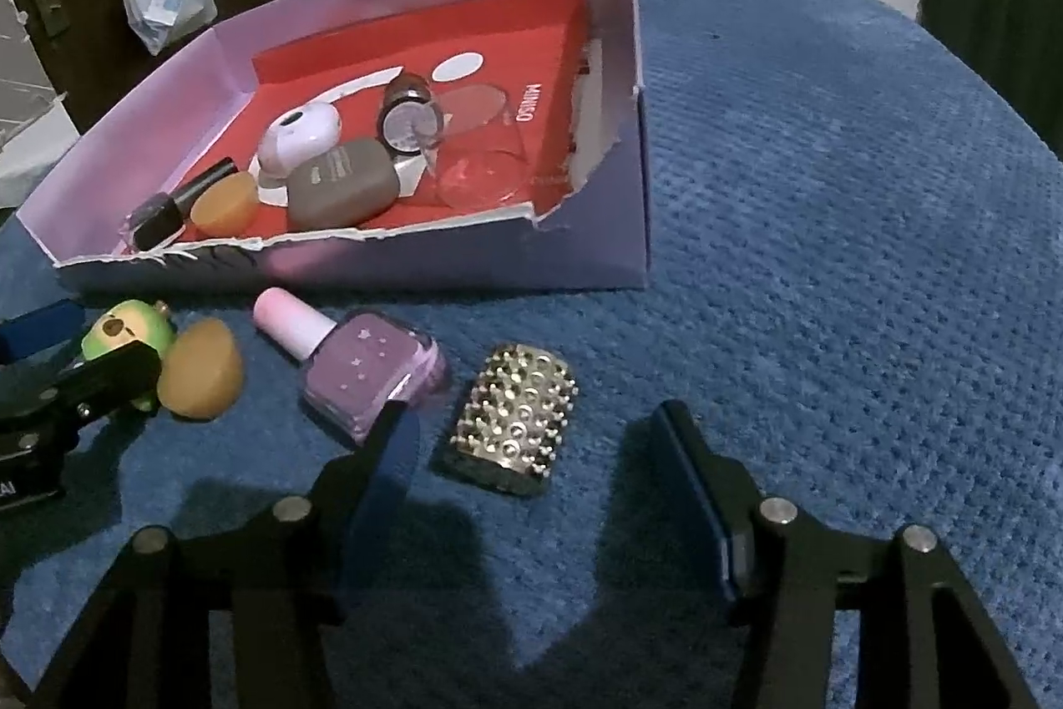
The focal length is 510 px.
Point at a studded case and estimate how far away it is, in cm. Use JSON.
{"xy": [512, 426], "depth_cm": 10.9}
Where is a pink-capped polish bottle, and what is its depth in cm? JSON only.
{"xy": [359, 362], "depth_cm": 13.3}
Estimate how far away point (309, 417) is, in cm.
14.5
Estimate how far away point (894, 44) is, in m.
0.255
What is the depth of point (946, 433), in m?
0.102
